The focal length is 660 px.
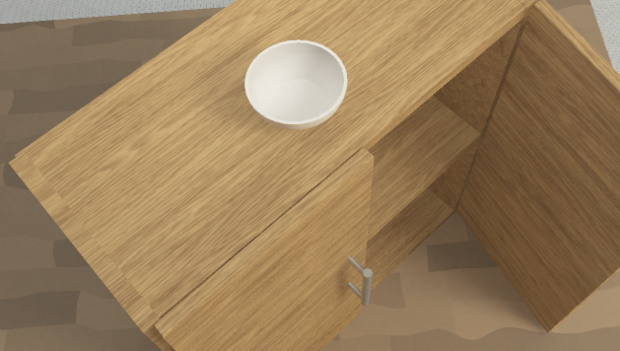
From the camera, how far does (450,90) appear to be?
0.886 metres

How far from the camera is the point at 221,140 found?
617 millimetres

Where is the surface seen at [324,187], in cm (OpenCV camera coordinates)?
(1.3, 1.1, 58.9)

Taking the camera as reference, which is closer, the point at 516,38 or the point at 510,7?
the point at 510,7

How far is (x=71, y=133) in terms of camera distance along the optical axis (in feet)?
2.060

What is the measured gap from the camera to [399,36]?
2.177 feet

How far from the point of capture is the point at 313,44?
0.619 m

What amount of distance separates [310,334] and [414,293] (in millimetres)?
243

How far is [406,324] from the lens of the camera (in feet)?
3.461

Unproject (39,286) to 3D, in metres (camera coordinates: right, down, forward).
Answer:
(-0.459, 0.188, 1.113)

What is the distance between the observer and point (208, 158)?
60.8 centimetres

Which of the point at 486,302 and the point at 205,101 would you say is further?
the point at 486,302

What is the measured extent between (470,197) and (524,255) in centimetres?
13.0

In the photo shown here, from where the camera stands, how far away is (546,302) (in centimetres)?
98.6

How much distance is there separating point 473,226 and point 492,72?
0.378 metres

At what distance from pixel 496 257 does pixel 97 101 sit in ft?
2.312

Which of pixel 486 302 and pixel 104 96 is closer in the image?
pixel 104 96

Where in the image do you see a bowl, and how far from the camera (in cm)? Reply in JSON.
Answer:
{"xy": [296, 84], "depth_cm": 63.8}
